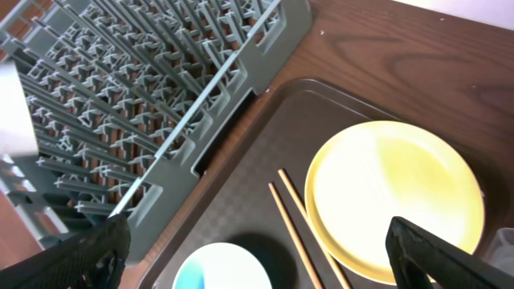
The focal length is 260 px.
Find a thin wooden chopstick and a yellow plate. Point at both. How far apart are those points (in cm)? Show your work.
Thin wooden chopstick: pixel (300, 249), depth ~ 31.7 cm
Yellow plate: pixel (388, 172), depth ~ 32.5 cm
Difference across the image ~ 14.5 cm
Depth difference = 32.5 - 31.7 = 0.8 cm
Total distance = sqrt(difference across the image**2 + depth difference**2) = sqrt(14.5**2 + 0.8**2) = 14.5 cm
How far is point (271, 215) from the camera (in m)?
0.34
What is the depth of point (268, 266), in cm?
32.4
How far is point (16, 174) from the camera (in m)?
0.39
